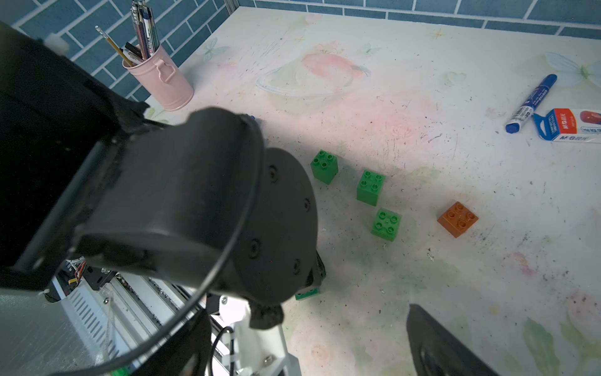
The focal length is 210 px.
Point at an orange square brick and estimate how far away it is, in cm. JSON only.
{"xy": [457, 218], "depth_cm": 28.1}
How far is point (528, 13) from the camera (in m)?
0.40
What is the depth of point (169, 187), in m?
0.06
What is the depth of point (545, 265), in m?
0.25
